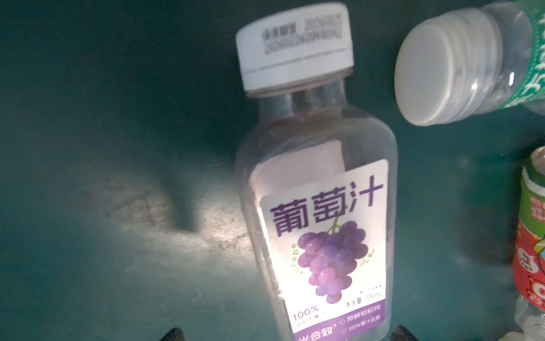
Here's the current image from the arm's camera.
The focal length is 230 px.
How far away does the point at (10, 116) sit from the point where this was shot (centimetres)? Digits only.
10
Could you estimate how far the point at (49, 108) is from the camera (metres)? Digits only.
0.10
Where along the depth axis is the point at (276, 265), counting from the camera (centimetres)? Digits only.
10
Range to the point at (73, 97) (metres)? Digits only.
0.10
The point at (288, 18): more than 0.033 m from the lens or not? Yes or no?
yes
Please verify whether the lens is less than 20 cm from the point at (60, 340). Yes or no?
yes
